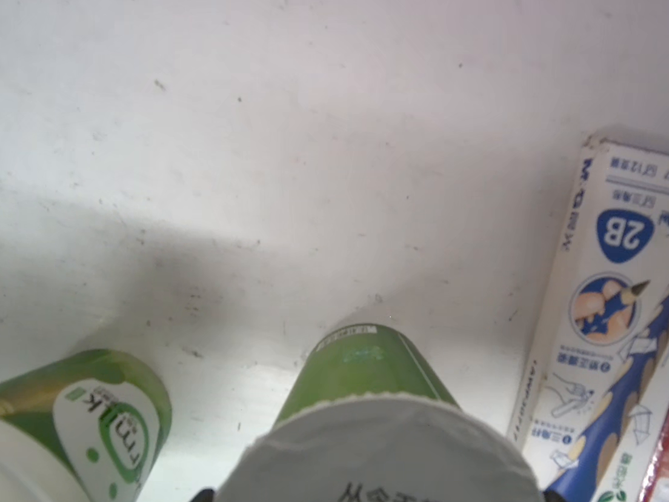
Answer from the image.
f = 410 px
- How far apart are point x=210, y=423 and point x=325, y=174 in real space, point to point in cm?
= 9.7
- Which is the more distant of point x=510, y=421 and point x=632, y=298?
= point x=510, y=421
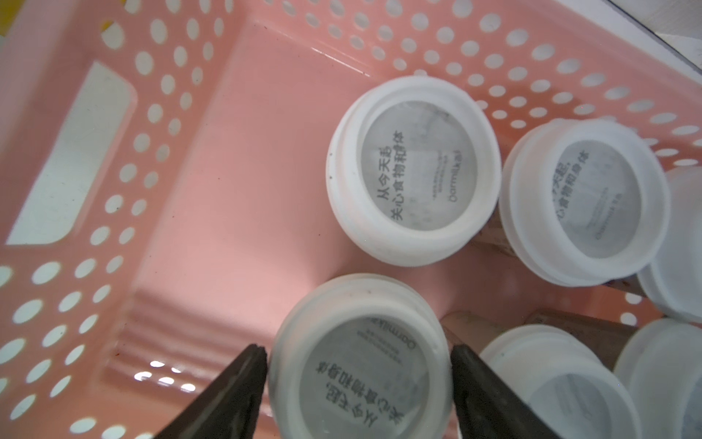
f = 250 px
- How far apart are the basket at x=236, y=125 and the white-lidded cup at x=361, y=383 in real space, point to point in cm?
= 15.4
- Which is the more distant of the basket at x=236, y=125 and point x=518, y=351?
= basket at x=236, y=125
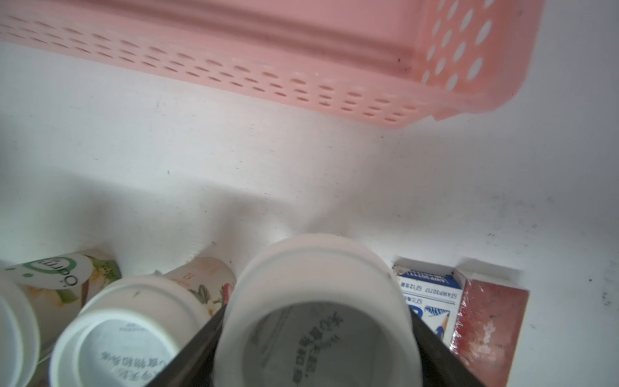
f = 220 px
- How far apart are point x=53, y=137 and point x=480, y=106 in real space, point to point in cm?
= 27.7
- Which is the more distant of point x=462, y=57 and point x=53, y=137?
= point x=53, y=137
